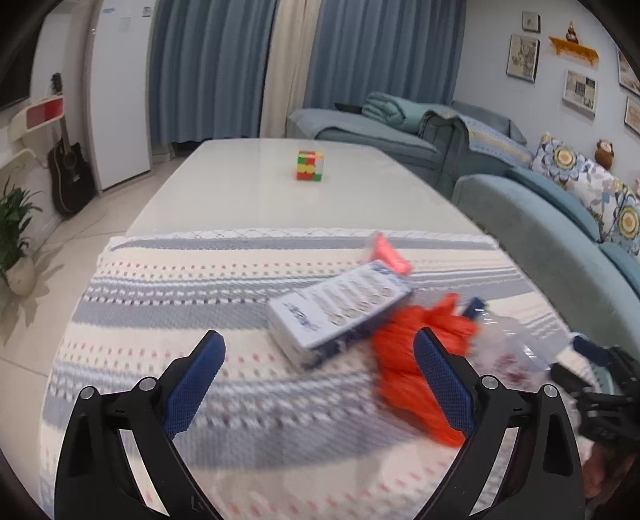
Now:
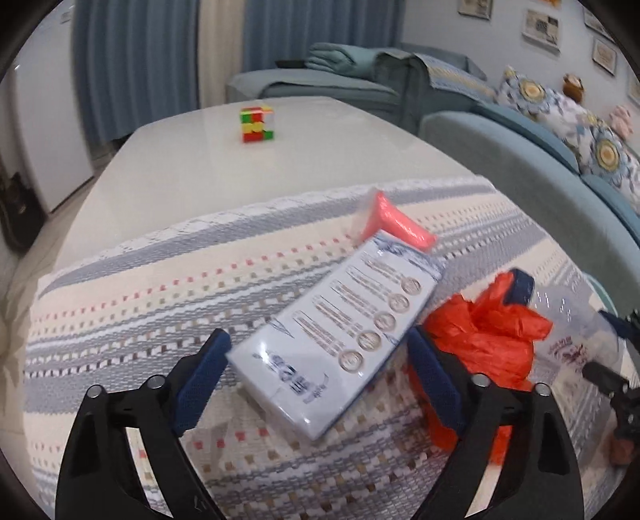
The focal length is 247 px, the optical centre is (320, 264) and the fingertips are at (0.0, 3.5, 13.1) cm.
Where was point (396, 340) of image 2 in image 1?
[368, 316]
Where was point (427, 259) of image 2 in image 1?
[404, 280]
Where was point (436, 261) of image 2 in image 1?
[415, 285]
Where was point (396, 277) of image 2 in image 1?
[377, 286]
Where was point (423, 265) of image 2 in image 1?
[398, 282]
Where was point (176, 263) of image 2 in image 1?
[236, 254]
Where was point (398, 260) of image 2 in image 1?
[382, 277]
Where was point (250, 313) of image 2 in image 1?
[282, 292]
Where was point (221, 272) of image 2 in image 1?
[266, 266]
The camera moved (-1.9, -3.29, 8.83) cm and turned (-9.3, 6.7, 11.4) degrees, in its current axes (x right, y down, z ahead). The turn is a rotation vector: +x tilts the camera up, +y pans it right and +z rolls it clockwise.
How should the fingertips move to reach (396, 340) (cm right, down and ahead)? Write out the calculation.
Same point in image 1: (368, 316)
Lens distortion: small
Corrected for the turn = (368, 316) rotated by (9.3, -6.7, -11.4) degrees = (343, 268)
Disparity in y = 268 − 340 = -72 px
Pixels from centre = 268 − 264 = 4 px
Depth = (focal length × move down − pixels from centre × move ahead) / disparity = (247 × (-3.29) − 4 × 8.83) / (-72) = (-812.63 − 35.32) / (-72) = -847.95 / (-72) = 11.8 cm
Right of the camera ≈ 3.9 cm
Down from the camera ≈ 3.9 cm
From the fingertips = (right, down, depth) − fingertips = (3.9, 3.9, 11.8) − (0.0, 3.5, 13.1) = (3.9, 0.4, -1.3) cm
Between the fingers? maybe
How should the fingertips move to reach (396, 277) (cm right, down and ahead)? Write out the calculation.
Same point in image 1: (377, 286)
Lens distortion: small
Corrected for the turn = (377, 286) rotated by (9.3, -6.7, -11.4) degrees = (347, 237)
Disparity in x = 347 − 396 = -49 px
Pixels from centre = 347 − 320 = 27 px
Depth = (focal length × move right − pixels from centre × move ahead) / disparity = (247 × (-1.9) − 27 × 8.83) / (-49) = (-469.3 − 238.41) / (-49) = -707.71 / (-49) = 14.4 cm
Right of the camera ≈ 4.6 cm
Down from the camera ≈ 0.8 cm
From the fingertips = (right, down, depth) − fingertips = (4.6, 0.8, 14.4) − (0.0, 3.5, 13.1) = (4.6, -2.7, 1.3) cm
Between the fingers? no
